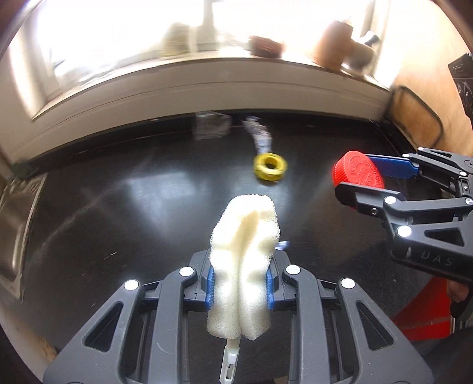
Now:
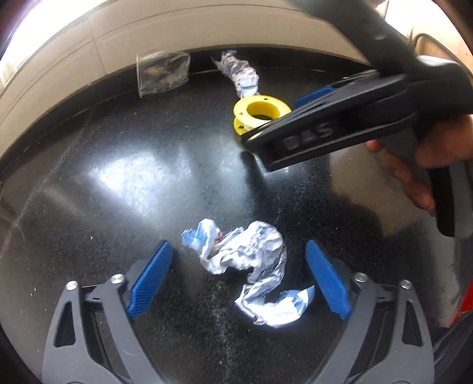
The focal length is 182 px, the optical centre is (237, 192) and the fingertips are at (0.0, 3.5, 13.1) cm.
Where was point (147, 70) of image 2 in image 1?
[203, 124]
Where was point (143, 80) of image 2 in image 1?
[199, 130]
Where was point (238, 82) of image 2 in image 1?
[257, 141]
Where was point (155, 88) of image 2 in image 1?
[204, 136]
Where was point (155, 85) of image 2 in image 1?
[205, 134]
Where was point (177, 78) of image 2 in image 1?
[220, 131]
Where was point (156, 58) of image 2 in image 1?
[209, 117]
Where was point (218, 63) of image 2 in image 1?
[243, 121]
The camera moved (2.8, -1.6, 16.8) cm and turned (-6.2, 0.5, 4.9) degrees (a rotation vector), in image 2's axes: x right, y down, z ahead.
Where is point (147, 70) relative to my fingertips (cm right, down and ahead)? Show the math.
Match in image 1: (203, 124)
Lens distortion: too large to triangulate
Depth by eye ~ 17.5 cm
Right of the camera ~ -11.5 cm
Down from the camera ~ -15.7 cm
From the fingertips = (right, down, depth) - fingertips = (-11.5, -15.7, 17.5) - (0.0, 3.5, 13.1) = (-11.5, -19.2, 4.4) cm
If I closed now, would that point be between the fingertips? no
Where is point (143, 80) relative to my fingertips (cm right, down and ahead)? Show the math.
Match in image 1: (199, 130)
Lens distortion: too large to triangulate
Depth by eye ~ 18.2 cm
Right of the camera ~ -12.2 cm
Down from the camera ~ -14.5 cm
From the fingertips = (right, down, depth) - fingertips = (-12.2, -14.5, 18.2) - (0.0, 3.5, 13.1) = (-12.2, -18.0, 5.1) cm
If I closed now, would that point be between the fingertips? no
